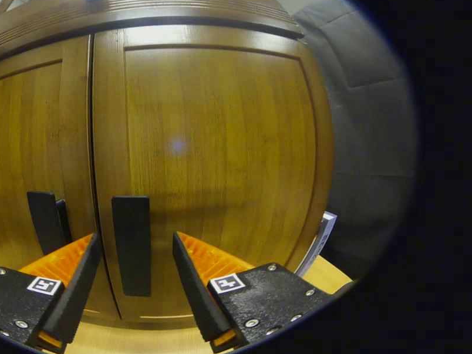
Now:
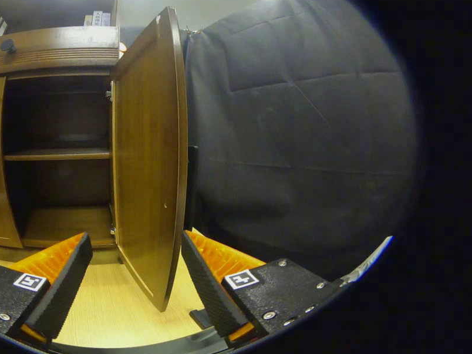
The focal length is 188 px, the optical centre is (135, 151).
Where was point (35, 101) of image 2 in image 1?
hidden
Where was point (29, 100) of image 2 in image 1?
hidden
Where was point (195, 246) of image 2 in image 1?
on the gripper
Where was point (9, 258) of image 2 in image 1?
hidden
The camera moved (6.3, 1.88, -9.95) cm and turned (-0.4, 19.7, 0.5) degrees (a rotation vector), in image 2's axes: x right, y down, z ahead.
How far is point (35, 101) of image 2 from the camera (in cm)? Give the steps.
Match in image 1: hidden, so can't triangulate
Depth by eye ≈ 66.1 cm
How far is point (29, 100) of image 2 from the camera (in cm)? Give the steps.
Match in image 1: hidden, so can't triangulate
Depth by eye ≈ 64.9 cm
